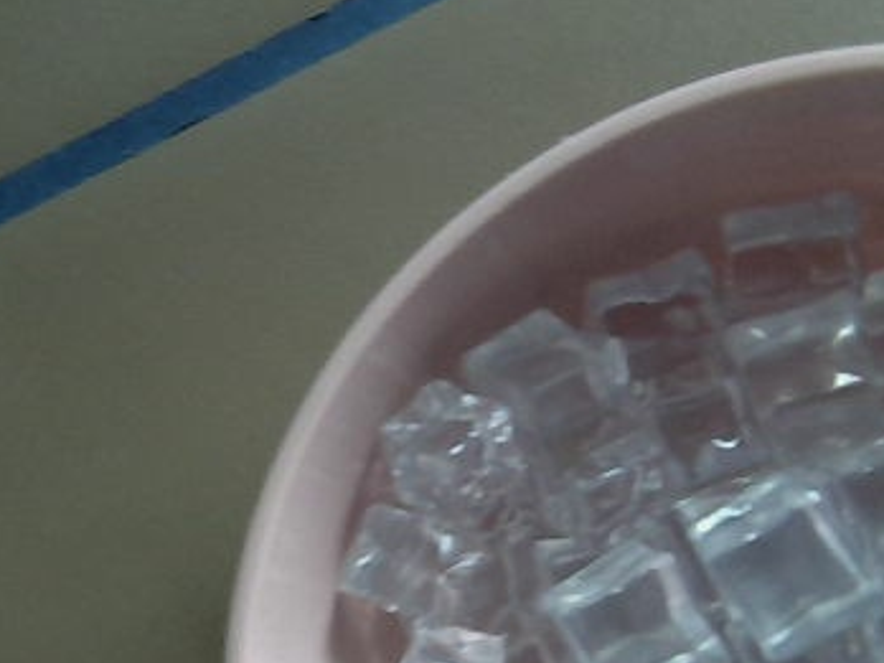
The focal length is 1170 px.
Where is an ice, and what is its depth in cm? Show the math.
Location: (776, 547)
Edge pixels: (746, 491), (827, 635)
Span in pixels = √((827 − 746)² + (635 − 491)²) = 165 px
True span ≈ 3.0 cm
Distance = focal length × true span / span in pixels = 1170 × 3.0 / 165 = 21.3 cm
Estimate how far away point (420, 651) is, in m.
0.227
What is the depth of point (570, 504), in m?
0.220
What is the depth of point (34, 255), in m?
0.290
